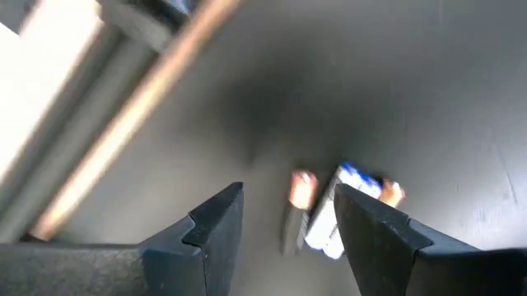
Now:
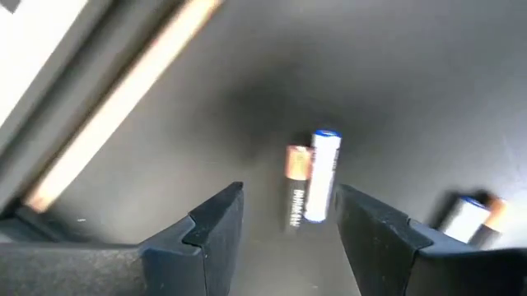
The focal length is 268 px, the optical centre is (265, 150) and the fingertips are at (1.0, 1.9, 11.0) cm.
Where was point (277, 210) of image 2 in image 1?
[277, 231]
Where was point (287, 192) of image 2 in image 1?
[288, 218]
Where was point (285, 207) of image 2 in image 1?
[285, 232]
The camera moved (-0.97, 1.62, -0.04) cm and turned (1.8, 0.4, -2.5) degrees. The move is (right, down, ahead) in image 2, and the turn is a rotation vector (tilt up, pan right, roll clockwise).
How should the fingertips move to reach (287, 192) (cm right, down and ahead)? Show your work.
Same point in image 1: (288, 218)
Lens distortion: small
Corrected for the turn = (288, 218) rotated by (-1.8, -0.4, 2.5) degrees = (283, 228)
Shift in y = 228 - 192 = 36 px
Pixels from centre = 228 - 150 = 78 px
Depth = (focal length × move down - pixels from centre × move ahead) / shift = (268 × 1.62 - 78 × (-0.04)) / 36 = (434.16 - (-3.12)) / 36 = 437.28 / 36 = 12.1 cm
Right of the camera = (x - centre x) × depth / focal length = (287 - 265) × 12.1 / 268 = 1.0 cm
Down from the camera = (y - centre y) × depth / focal length = (192 - 150) × 12.1 / 268 = 1.9 cm
From the fingertips = (right, down, depth) - fingertips = (1.0, 1.9, 12.1) - (1.0, 1.9, 11.0) = (0.0, 0.0, 1.1) cm
Between the fingers? maybe
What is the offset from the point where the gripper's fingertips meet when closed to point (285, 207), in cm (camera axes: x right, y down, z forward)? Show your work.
Same point in image 1: (285, 232)
Lens distortion: small
Corrected for the turn = (285, 232) rotated by (-1.8, -0.4, 2.5) degrees = (280, 242)
Shift in y = 242 - 207 = 35 px
Pixels from centre = 242 - 150 = 92 px
Depth = (focal length × move down - pixels from centre × move ahead) / shift = (268 × 1.62 - 92 × (-0.04)) / 35 = (434.16 - (-3.68)) / 35 = 437.84 / 35 = 12.5 cm
Right of the camera = (x - centre x) × depth / focal length = (285 - 265) × 12.5 / 268 = 0.9 cm
Down from the camera = (y - centre y) × depth / focal length = (207 - 150) × 12.5 / 268 = 2.7 cm
From the fingertips = (right, down, depth) - fingertips = (0.9, 2.7, 12.5) - (1.0, 1.9, 11.0) = (-0.1, 0.8, 1.5) cm
Between the fingers? maybe
